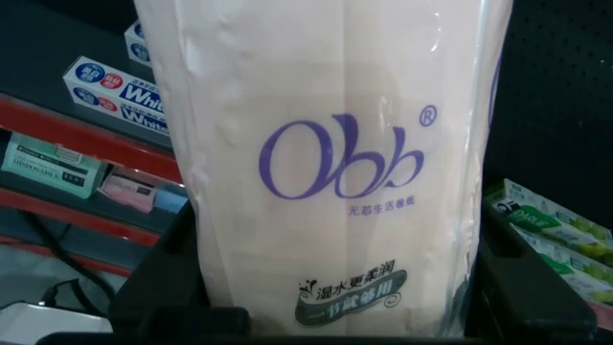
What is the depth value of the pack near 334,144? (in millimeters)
The camera is 63 mm from the pack near 334,144.
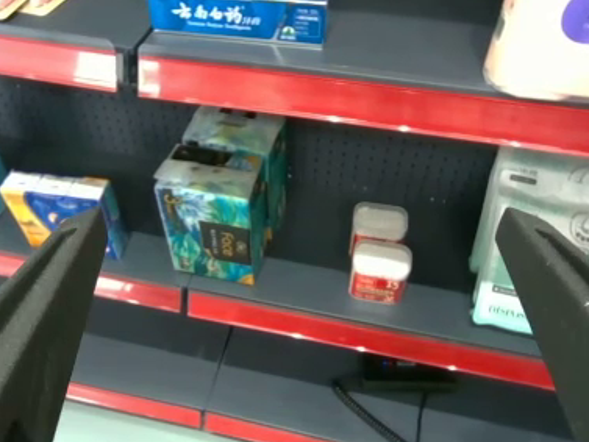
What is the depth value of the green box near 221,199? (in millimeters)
The camera is 661 mm from the green box near 221,199.
